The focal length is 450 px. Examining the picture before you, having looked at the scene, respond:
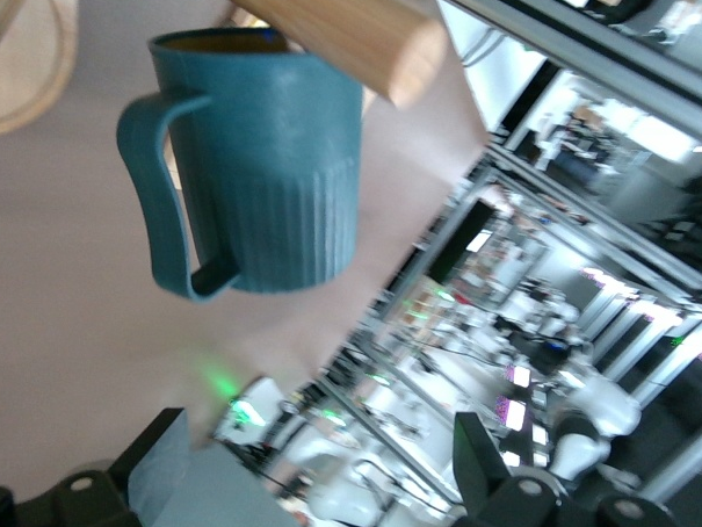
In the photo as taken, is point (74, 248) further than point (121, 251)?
No

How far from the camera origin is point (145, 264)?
555 mm

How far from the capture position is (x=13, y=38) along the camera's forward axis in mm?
292

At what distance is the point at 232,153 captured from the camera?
0.160 m

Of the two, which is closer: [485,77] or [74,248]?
[74,248]

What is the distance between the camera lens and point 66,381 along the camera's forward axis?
0.577 meters

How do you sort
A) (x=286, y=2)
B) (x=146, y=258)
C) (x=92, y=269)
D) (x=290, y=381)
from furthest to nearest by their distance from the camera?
(x=290, y=381) > (x=146, y=258) > (x=92, y=269) > (x=286, y=2)

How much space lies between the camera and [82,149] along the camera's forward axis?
39.0cm

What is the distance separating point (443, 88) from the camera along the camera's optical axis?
3.212 feet

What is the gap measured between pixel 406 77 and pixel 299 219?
0.249ft

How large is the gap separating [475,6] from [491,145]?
3.938 feet

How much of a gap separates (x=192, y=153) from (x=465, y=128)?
126.0cm

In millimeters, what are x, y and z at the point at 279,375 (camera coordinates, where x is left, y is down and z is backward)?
(227, 353, -1417)

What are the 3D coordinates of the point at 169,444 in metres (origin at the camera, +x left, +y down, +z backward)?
(0.055, 0.055, -0.136)

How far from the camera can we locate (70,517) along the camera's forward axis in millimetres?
94

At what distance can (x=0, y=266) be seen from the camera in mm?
399

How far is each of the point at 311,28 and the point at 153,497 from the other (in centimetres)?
13.9

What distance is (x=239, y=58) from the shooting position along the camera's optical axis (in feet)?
0.461

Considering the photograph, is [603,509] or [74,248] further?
[74,248]

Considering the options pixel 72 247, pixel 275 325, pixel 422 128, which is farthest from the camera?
pixel 275 325

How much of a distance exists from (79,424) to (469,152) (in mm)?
1345

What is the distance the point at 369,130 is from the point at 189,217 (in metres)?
0.671

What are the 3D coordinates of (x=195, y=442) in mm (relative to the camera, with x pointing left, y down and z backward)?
(409, 472, -1175)
